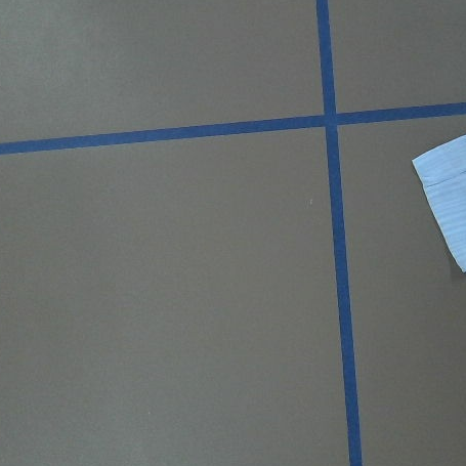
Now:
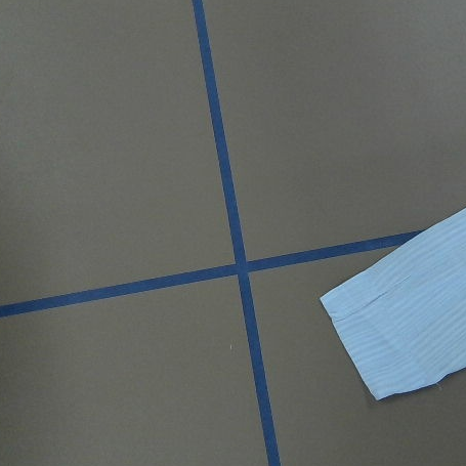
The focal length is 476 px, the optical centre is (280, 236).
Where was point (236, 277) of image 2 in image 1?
[323, 128]
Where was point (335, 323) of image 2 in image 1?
[426, 188]
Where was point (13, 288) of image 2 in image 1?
[92, 118]
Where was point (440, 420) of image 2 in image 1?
out of view
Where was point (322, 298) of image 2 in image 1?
[414, 160]
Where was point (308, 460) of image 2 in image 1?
[381, 324]
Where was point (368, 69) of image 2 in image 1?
out of view
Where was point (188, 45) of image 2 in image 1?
out of view
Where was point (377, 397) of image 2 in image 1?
[463, 269]
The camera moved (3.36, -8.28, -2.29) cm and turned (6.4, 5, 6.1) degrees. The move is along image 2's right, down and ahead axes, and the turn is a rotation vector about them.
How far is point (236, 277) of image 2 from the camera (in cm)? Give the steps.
Match in image 1: (323, 128)
Lens distortion: small
Corrected for the turn = (323, 128) rotated by (-6.4, -5, -6.1) degrees = (272, 181)
Disparity in y = 181 - 277 = -96 px
Pixels from centre = 181 - 236 = -55 px
Depth = (focal length · move down - pixels from centre · move ahead) / disparity = (476 · (-8.28) - (-55) · (-2.29)) / (-96) = (-3941.28 - 125.95) / (-96) = -4067.23 / (-96) = 42.4 cm
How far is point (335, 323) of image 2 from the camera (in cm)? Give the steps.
Match in image 1: (426, 188)
Lens distortion: small
Corrected for the turn = (426, 188) rotated by (-6.4, -5, -6.1) degrees = (378, 229)
Disparity in y = 229 - 323 = -94 px
Pixels from centre = 229 - 236 = -7 px
Depth = (focal length · move down - pixels from centre · move ahead) / disparity = (476 · (-8.28) - (-7) · (-2.29)) / (-94) = (-3941.28 - 16.03) / (-94) = -3957.31 / (-94) = 42.1 cm
